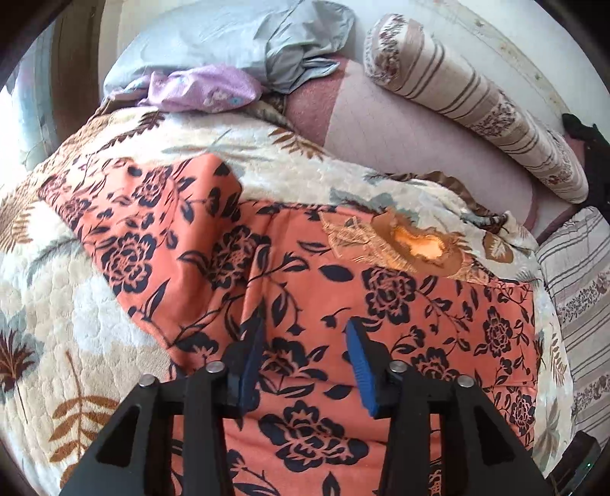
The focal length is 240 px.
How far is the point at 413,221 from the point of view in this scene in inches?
13.54

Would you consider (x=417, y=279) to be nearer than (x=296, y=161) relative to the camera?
Yes

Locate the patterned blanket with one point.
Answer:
(57,313)

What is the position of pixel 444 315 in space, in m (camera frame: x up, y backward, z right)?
(-0.061, -0.230, 0.162)

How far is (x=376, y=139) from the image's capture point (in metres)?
0.406

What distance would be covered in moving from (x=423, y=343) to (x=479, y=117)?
432mm

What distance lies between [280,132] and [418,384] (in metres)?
0.430

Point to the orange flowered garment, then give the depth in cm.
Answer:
(343, 305), 20.6 cm

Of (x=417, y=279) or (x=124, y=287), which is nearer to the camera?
(x=124, y=287)

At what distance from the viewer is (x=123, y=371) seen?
127 millimetres

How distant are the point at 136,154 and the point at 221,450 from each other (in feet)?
1.337

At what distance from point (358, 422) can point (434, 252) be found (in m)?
0.245

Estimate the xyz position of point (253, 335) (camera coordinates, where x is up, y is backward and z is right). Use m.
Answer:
(-0.031, -0.095, -0.021)

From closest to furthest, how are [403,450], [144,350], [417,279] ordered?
[403,450] → [144,350] → [417,279]

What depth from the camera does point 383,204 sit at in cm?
34.7

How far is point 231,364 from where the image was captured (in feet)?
0.249

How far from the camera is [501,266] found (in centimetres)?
35.9

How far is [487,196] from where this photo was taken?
1.382 feet

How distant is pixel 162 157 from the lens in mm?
287
